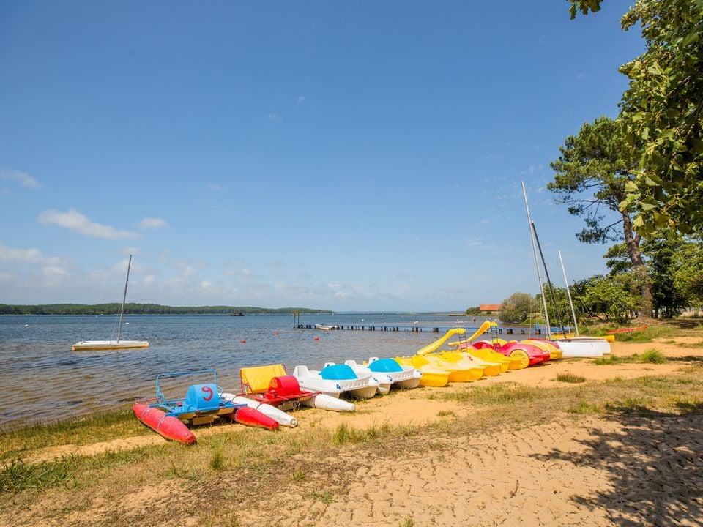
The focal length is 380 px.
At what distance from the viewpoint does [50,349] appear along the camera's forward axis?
124 feet

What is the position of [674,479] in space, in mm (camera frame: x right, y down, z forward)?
(4470, 2982, 5250)

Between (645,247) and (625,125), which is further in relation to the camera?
(645,247)

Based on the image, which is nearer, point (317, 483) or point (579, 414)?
point (317, 483)

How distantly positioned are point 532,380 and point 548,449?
988 centimetres

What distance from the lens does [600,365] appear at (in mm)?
17375

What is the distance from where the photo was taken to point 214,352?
35.8 meters

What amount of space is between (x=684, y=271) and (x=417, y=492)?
116ft

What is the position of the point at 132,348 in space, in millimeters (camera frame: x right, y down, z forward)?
(-22091, 8593, 38250)

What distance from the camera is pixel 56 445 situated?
9.77 meters

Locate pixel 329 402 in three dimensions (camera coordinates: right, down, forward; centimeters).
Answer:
(-70, 454, 1237)

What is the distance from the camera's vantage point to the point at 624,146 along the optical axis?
3713 millimetres

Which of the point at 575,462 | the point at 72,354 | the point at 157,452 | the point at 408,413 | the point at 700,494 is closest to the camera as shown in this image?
the point at 700,494

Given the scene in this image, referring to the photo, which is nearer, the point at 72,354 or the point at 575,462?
the point at 575,462

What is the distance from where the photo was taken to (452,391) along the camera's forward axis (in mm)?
14438

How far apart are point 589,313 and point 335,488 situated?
3869 cm

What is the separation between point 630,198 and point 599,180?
32.2m

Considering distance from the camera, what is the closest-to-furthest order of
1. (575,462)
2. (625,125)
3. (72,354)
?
1. (625,125)
2. (575,462)
3. (72,354)

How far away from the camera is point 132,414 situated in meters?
12.8

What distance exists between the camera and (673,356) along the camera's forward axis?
57.0 ft

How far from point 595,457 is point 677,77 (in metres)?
5.81

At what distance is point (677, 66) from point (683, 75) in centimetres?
9

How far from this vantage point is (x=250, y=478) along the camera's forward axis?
20.7 ft
